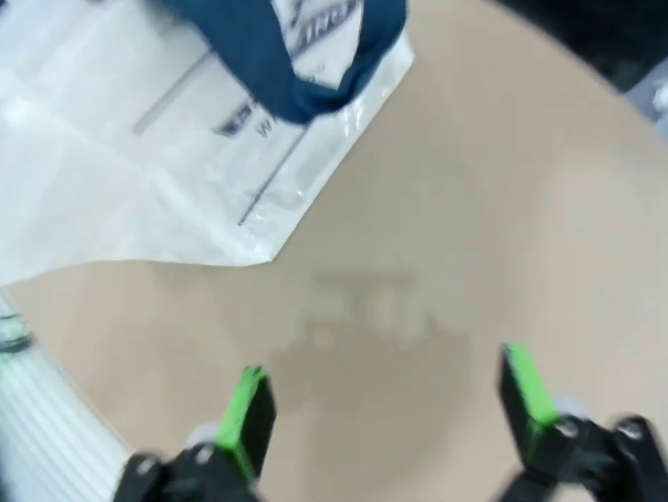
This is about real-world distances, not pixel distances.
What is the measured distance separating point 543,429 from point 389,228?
26.0cm

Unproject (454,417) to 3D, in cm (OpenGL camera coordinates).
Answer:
(10.1, -14.0, -30.7)

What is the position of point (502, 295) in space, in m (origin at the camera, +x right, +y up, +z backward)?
(0.144, -0.037, -0.320)

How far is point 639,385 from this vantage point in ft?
0.98

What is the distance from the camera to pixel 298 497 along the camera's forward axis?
0.30m

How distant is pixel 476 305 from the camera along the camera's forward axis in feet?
1.05

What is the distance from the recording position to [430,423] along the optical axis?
0.31 metres

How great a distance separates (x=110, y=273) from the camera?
0.34 metres

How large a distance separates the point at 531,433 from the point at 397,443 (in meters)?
0.25

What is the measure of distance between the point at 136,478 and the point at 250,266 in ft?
0.87

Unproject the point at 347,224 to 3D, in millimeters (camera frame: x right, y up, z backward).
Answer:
(11, 22, -335)

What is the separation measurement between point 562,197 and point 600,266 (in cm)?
7.5

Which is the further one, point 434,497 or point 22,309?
point 22,309

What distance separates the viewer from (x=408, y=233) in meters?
0.33

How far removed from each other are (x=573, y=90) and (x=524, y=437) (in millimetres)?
394

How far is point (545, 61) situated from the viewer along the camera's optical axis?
1.154 ft

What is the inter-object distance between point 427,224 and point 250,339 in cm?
17.7

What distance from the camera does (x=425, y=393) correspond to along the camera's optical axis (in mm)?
311

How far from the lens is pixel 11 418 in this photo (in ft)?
1.94
